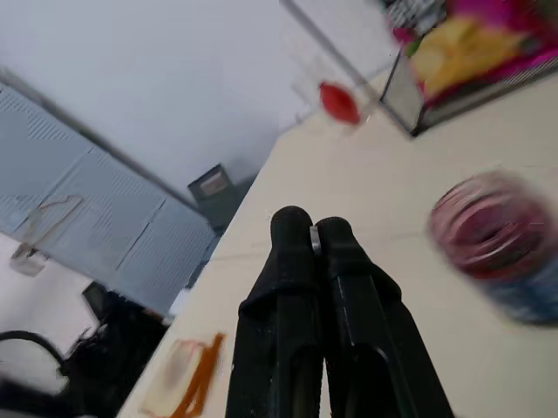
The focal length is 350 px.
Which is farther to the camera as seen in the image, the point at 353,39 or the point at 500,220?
the point at 353,39

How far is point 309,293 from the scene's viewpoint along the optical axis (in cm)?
6.6

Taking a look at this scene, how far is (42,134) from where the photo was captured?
134.6 cm

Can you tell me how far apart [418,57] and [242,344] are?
1.271 ft

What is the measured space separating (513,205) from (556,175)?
12.2 centimetres

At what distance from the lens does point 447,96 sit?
39.8 cm

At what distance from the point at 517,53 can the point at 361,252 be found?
0.35m

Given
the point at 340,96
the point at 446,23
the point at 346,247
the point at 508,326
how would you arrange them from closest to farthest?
1. the point at 346,247
2. the point at 508,326
3. the point at 446,23
4. the point at 340,96

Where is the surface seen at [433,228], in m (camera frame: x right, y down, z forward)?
(0.090, 0.011, 0.196)

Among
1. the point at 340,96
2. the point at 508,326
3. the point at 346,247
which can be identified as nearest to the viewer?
the point at 346,247

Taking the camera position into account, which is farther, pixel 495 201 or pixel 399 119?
pixel 399 119

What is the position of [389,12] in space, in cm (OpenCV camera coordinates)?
(11.5, -20.2, 34.6)

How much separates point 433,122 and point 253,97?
0.55 metres

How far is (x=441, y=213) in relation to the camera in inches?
7.64

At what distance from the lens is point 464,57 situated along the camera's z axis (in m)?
0.34

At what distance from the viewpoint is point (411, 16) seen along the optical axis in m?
0.34

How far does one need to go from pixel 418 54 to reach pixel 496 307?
0.879 ft

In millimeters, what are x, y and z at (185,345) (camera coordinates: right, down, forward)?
(-138, 205, 508)

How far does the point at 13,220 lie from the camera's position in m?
1.27

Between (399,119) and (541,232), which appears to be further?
(399,119)

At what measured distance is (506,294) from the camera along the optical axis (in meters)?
0.17

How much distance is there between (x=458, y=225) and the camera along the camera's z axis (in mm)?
181

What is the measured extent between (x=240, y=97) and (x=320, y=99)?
372 millimetres
